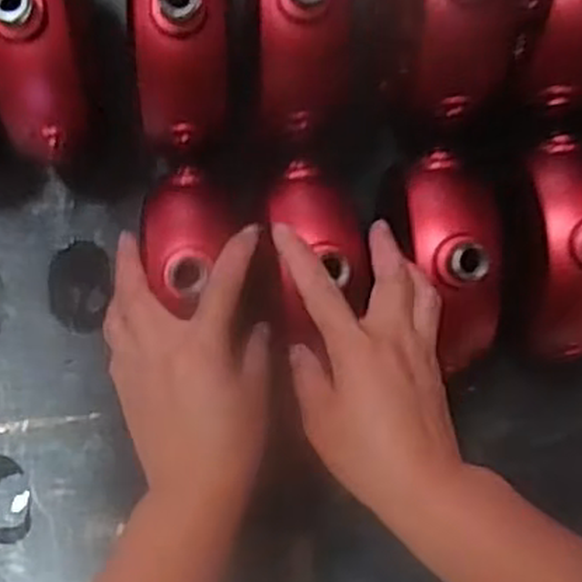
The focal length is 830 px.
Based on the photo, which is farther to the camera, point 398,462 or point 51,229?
point 51,229

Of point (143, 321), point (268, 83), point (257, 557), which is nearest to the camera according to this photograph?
point (143, 321)

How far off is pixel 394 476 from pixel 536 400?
10.36 inches

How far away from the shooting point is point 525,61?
1.684 ft

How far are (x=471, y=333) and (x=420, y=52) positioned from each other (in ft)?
0.550

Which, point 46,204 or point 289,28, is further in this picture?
point 46,204

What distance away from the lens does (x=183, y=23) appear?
47.6 centimetres

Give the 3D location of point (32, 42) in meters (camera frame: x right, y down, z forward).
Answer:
(-0.148, -0.140, 0.484)

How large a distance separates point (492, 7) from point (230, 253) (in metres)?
0.211

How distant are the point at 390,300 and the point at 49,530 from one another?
0.333 meters

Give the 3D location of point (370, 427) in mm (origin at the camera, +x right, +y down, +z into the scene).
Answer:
(40, 69, 411)

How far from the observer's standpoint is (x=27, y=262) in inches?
23.96

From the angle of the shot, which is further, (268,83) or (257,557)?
(257,557)

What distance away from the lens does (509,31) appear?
517mm

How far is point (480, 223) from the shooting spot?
0.510 m

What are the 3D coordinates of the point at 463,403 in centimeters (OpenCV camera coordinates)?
(12.9, 8.6, 62.4)

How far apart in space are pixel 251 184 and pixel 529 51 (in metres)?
0.181

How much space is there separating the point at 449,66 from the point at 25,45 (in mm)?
247

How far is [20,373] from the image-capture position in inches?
23.80

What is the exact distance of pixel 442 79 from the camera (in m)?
0.514

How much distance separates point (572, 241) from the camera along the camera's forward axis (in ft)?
1.602

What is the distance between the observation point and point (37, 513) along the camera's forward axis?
0.606m

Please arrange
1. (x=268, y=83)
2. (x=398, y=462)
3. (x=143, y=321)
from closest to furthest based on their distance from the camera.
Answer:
(x=398, y=462) < (x=143, y=321) < (x=268, y=83)
